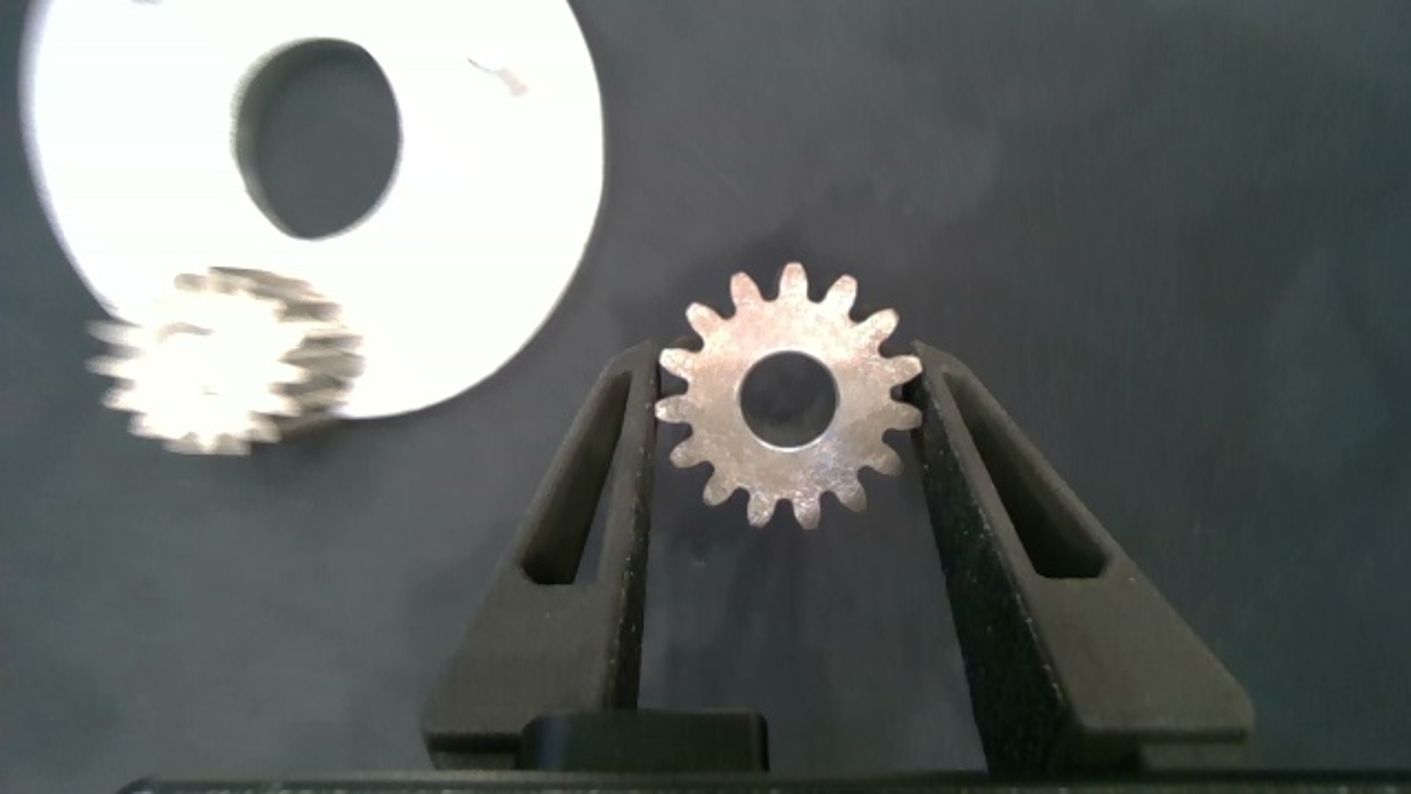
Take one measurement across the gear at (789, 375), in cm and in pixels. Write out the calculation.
True size ≈ 3.6 cm
Endpoints: (784, 498), (795, 262)
Size in pixels = √((795 − 784)² + (498 − 262)²) = 236 px
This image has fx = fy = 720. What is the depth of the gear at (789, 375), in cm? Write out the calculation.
Depth = focal length × true size / size in pixels = 720 × 3.6 / 236 = 11.0 cm
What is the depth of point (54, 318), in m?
0.19
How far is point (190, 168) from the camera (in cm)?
18.0
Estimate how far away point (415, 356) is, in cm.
18.2
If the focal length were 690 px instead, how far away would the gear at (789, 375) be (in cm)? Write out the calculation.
Depth = focal length × true size / size in pixels = 690 × 3.6 / 236 = 10.5 cm
